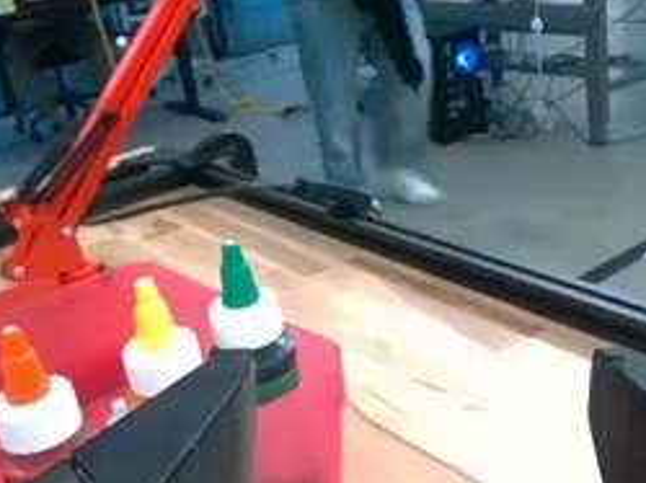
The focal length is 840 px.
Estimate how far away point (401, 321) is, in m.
0.502
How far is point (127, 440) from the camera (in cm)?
7.8
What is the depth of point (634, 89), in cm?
391.3
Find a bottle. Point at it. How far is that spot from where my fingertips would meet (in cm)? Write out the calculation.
Where the fingertips would meet: at (442, 401), depth ≈ 10.9 cm
Bottle: at (246, 316), depth ≈ 31.8 cm
Forward = object depth - fingertip depth = 31.8 - 10.9 = 20.9 cm
Right of the fingertips ≈ -5.3 cm
Down from the fingertips ≈ 0.3 cm
Distance = sqrt(forward^2 + right^2 + down^2) = sqrt(20.9^2 + (-5.3)^2 + 0.3^2) = 21.6 cm
